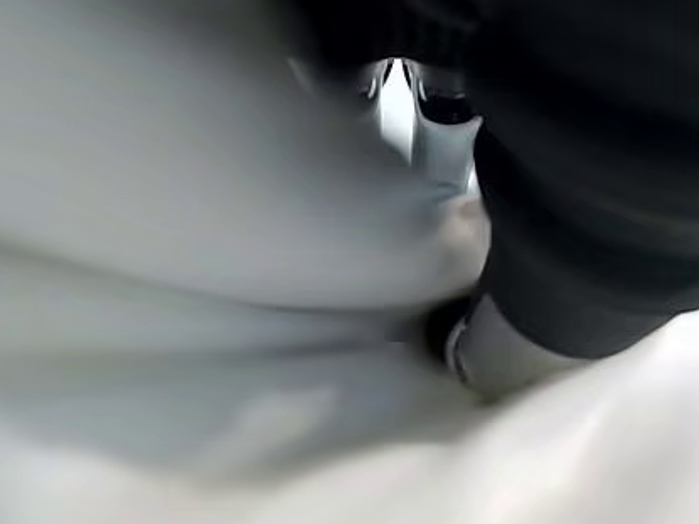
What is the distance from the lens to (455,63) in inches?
3.39

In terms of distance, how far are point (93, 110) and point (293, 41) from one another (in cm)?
3.7

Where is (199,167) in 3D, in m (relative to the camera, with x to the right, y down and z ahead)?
(-0.029, -0.018, 0.108)

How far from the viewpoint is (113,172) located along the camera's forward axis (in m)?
0.104

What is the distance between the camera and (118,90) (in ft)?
0.328

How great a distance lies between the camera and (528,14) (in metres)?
0.065

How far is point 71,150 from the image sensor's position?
0.331ft

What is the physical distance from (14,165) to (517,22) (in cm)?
8.6

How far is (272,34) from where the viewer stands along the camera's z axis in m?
0.100

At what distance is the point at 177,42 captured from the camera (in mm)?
100

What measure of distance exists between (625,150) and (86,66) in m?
0.091

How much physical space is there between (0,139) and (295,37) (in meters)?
0.053

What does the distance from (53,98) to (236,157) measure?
0.031m

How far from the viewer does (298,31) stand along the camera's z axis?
3.93 inches

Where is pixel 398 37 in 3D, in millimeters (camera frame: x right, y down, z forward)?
(8, -37, 92)

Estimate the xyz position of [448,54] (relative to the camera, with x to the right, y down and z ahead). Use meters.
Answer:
(0.015, -0.031, 0.084)

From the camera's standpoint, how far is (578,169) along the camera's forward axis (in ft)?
0.259

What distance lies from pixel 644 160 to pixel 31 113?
103mm
